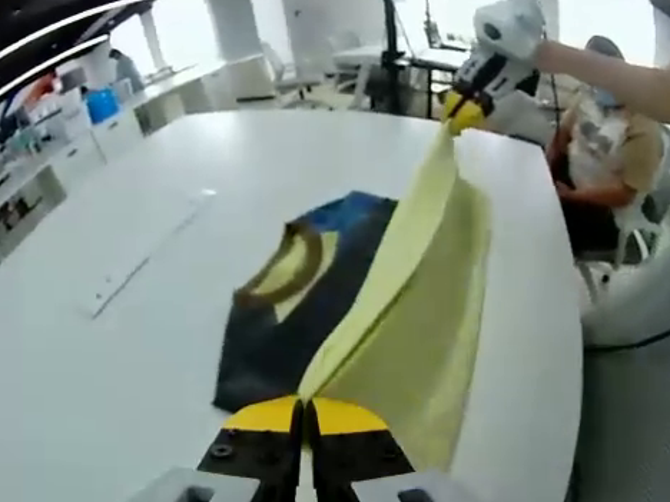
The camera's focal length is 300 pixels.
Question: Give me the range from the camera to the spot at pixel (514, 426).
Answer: Close to 19.7 cm.

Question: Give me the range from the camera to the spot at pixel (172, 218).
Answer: Close to 45.9 cm.

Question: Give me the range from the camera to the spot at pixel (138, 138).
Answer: Close to 187.7 cm.

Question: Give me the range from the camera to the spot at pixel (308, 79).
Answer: Close to 295.8 cm.

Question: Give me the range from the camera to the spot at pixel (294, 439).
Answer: Close to 7.9 cm.

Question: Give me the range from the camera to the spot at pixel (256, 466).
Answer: Close to 6.3 cm.

